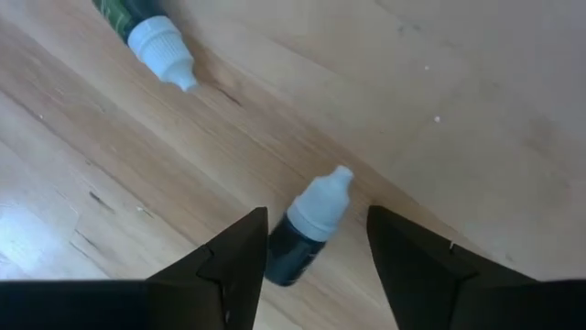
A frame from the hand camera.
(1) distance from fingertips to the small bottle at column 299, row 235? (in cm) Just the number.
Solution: 1.0
